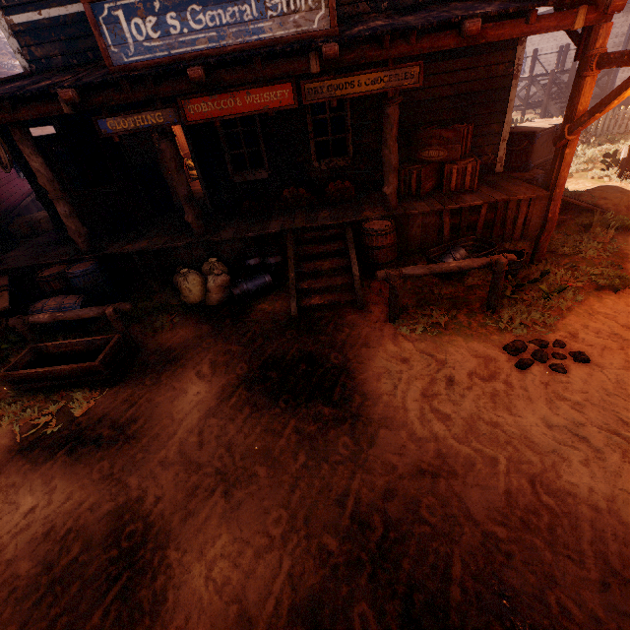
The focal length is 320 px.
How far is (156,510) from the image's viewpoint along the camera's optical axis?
10.3 ft

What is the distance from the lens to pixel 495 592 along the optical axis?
91.4 inches

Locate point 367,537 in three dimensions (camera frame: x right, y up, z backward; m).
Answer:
(0.45, -1.91, -2.70)

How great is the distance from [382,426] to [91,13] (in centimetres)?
689

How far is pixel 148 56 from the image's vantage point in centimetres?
479

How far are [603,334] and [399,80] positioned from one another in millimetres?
4824

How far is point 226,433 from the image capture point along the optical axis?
377cm

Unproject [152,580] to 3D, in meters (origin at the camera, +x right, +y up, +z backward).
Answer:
(-1.38, -2.24, -2.66)

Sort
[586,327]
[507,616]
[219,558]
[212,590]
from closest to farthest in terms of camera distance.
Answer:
[507,616], [212,590], [219,558], [586,327]

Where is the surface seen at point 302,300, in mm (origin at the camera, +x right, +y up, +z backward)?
(-220, 255, -5625)

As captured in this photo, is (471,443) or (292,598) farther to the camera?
(471,443)

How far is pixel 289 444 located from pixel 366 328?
2231mm

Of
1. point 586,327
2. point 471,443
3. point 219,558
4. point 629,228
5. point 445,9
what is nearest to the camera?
point 219,558

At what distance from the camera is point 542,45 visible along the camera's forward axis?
22125 mm

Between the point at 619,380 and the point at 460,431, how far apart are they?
2.04 m

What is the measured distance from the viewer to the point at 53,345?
16.3 ft

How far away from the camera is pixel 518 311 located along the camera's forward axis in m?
4.72

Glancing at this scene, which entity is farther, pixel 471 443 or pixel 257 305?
pixel 257 305

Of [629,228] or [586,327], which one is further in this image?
[629,228]

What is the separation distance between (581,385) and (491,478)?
5.70 feet

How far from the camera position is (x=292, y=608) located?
7.85 feet

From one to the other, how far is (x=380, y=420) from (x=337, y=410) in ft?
1.72

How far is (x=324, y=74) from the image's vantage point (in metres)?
6.51
